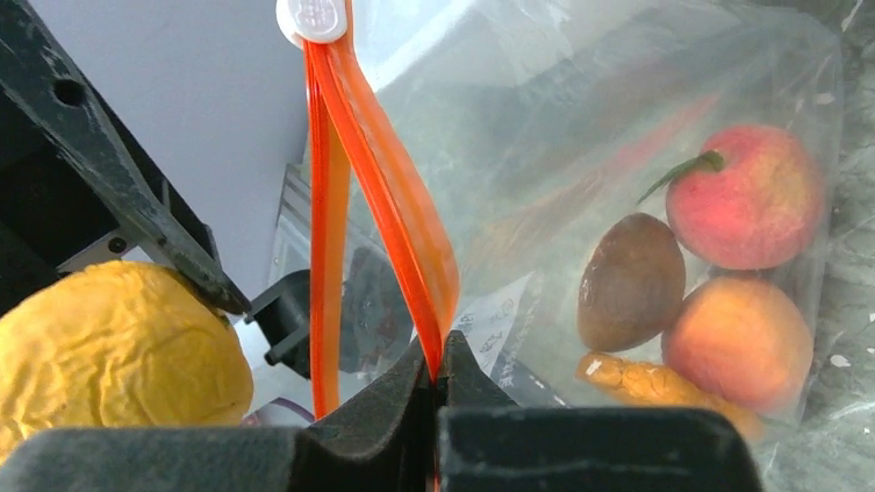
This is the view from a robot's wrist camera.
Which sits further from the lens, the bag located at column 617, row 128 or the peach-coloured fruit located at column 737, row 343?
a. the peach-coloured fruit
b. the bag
b. the bag

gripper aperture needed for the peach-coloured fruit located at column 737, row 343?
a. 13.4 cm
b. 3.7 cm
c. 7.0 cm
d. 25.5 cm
c. 7.0 cm

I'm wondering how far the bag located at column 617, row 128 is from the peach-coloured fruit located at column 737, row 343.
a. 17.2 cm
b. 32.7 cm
a. 17.2 cm

